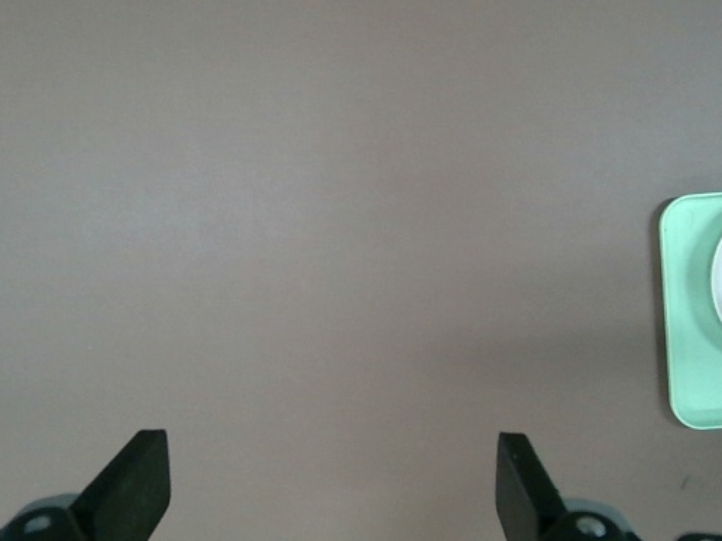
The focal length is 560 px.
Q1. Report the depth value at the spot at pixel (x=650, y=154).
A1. Approx. 621 millimetres

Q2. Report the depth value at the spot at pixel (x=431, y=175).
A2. Approx. 628 millimetres

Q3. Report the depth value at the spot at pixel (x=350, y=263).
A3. Approx. 635 millimetres

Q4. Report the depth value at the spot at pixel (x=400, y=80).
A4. Approx. 623 millimetres

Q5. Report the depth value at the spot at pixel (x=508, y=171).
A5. Approx. 626 millimetres

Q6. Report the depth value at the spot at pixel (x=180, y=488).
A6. Approx. 655 millimetres

